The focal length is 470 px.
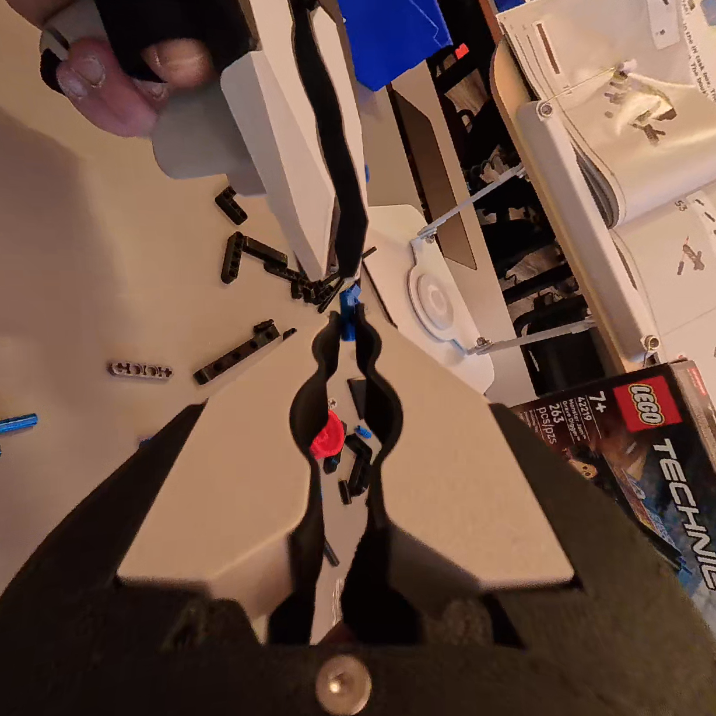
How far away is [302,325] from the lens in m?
0.34

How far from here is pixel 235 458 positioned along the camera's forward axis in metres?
0.08

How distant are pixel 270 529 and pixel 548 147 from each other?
0.37 meters

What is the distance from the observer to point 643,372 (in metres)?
0.30

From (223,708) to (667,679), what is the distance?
0.05 metres

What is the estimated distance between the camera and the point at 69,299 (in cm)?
22.0

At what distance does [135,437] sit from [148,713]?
19.6 centimetres

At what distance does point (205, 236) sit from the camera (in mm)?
298

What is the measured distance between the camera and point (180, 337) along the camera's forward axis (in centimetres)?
26.0

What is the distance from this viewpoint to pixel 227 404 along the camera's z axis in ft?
0.31

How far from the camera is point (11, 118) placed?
22.8 centimetres

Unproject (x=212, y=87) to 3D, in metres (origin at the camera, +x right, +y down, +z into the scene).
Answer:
(-0.046, -0.085, 0.147)

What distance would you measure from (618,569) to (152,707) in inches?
2.38

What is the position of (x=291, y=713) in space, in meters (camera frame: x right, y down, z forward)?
(-0.007, 0.036, 0.047)

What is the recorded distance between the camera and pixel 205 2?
12.9 centimetres

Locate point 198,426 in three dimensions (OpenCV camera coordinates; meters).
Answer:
(-0.030, 0.013, 0.088)
